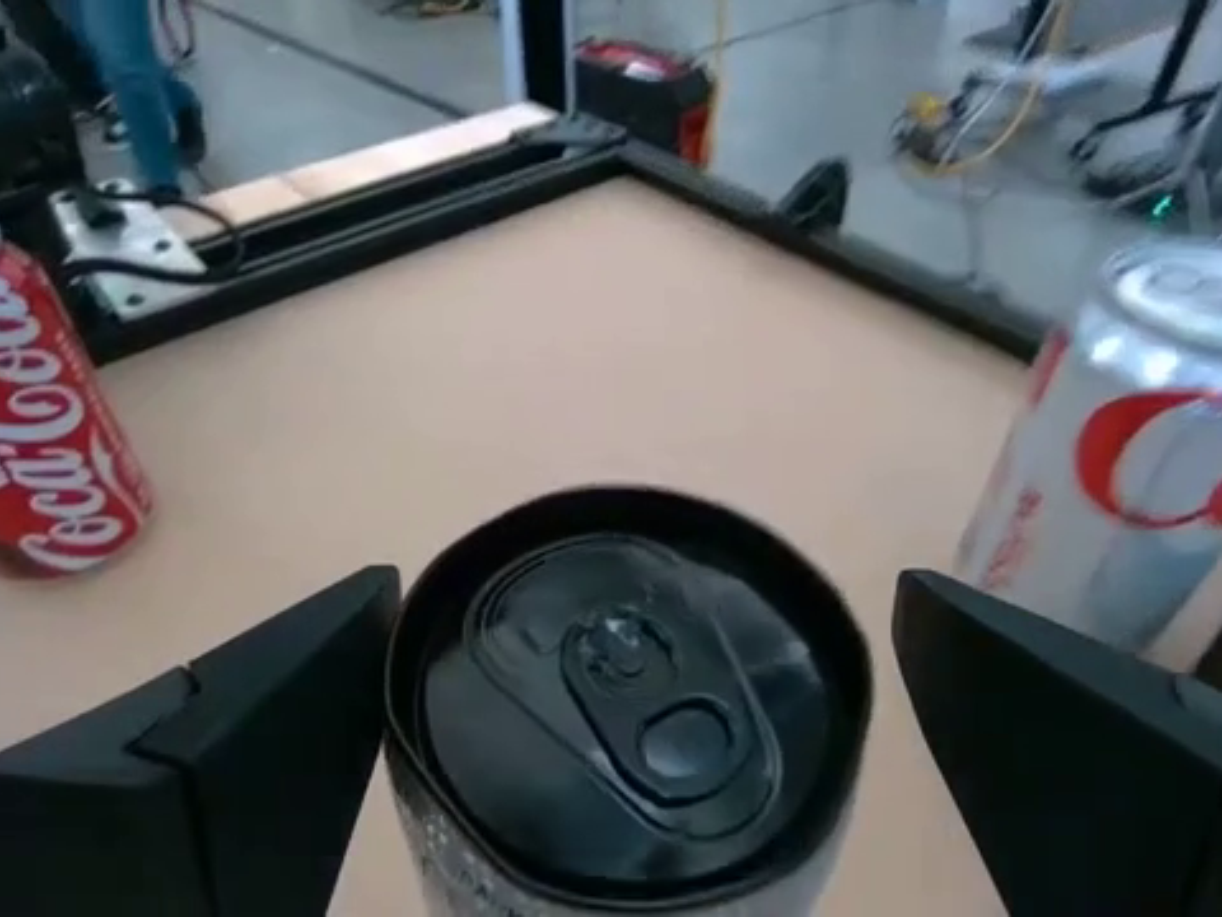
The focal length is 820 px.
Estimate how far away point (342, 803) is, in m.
0.086
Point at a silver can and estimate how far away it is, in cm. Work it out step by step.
Position in the image: (630, 696)
Endpoints: (388, 703), (869, 703)
Size in pixels = 869 − 388 = 481 px
Actual size ≈ 5.4 cm
Distance from the camera = focal length × actual size ÷ size in pixels = 820 × 5.4 ÷ 481 = 9.2 cm
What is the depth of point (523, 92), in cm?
208.6
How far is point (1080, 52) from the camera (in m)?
2.940
